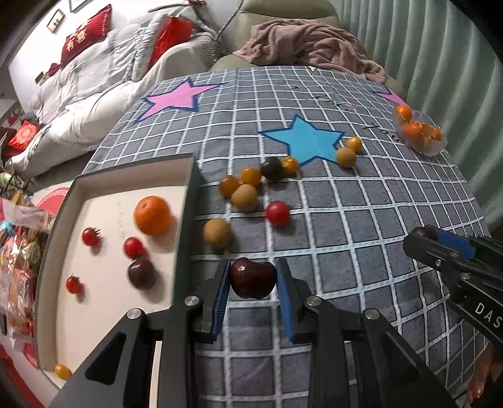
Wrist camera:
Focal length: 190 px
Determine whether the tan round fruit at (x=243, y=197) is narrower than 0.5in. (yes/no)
No
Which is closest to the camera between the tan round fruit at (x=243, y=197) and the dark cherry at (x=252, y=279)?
The dark cherry
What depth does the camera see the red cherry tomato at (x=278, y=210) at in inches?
6.8in
